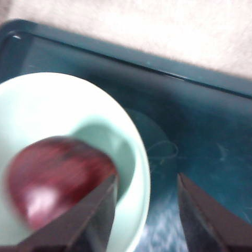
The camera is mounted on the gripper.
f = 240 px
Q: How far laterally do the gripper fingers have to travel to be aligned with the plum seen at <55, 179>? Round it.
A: left 5 cm
